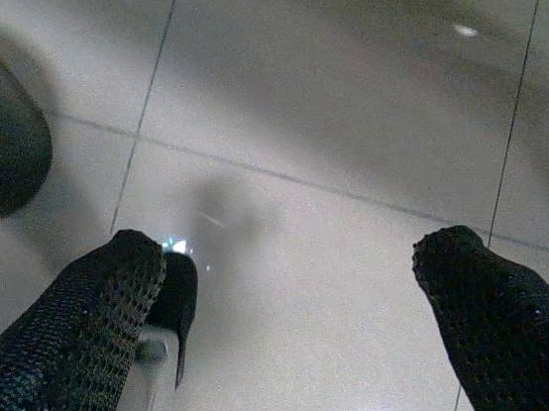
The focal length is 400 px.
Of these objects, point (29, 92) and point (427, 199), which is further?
point (427, 199)

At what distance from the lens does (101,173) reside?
0.55m

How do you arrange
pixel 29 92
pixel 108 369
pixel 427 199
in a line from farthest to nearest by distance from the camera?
pixel 427 199
pixel 29 92
pixel 108 369

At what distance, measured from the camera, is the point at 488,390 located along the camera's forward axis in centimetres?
7.4

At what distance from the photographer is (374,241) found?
60.9 centimetres

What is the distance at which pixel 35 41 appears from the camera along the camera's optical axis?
1.741ft

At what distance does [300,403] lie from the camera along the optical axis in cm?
57.8

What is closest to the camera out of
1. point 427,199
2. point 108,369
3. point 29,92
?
point 108,369

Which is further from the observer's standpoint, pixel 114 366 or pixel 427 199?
pixel 427 199

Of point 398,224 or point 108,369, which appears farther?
point 398,224

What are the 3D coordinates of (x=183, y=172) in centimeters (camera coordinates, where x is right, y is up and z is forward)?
(-12.9, 4.6, 56.5)

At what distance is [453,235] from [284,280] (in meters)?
0.50

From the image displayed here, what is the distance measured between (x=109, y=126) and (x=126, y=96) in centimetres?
4.8

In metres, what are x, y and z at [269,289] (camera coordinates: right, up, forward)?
(-0.009, -0.123, 0.579)

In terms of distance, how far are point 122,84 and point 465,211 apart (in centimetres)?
54.7

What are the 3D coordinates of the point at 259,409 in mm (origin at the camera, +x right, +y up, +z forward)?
(-22, -294, 566)

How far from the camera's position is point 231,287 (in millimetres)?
570

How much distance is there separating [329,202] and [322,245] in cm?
6.4

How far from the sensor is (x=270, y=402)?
569 mm

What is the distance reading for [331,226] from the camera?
0.60 metres

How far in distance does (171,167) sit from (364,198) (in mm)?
287

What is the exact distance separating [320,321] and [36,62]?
537mm

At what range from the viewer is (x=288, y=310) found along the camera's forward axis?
0.58 m
